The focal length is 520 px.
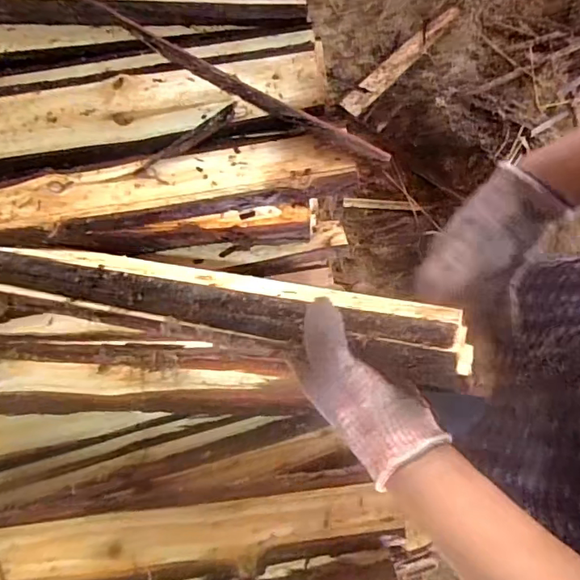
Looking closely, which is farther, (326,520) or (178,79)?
(178,79)

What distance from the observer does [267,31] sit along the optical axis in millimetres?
632

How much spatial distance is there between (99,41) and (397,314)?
0.483m

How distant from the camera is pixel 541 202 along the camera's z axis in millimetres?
417

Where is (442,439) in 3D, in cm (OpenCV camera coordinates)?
(11.2, 10.8, 39.0)

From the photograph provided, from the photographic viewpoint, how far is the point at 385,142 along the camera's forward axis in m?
1.360

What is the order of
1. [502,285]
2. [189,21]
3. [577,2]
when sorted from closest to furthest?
[502,285] → [189,21] → [577,2]

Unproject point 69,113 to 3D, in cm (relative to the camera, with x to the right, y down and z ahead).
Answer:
(-25.6, -20.6, 59.4)

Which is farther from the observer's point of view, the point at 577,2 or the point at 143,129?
the point at 577,2

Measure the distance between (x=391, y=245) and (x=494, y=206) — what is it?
0.903 m

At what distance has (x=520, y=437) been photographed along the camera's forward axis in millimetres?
603

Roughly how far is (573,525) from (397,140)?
42.91 inches

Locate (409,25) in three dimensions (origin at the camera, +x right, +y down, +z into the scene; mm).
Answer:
(356, -785, 1465)

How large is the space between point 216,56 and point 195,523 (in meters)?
0.516

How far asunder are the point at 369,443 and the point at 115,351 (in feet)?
1.038

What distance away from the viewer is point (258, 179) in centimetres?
58.2

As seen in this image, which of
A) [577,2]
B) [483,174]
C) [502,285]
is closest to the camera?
[502,285]

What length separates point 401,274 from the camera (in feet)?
4.296

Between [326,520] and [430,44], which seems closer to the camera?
[326,520]

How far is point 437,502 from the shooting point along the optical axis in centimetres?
35.4

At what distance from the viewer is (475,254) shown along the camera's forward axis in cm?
40.8

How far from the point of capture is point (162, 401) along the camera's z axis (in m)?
0.566

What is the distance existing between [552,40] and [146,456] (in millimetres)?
1596
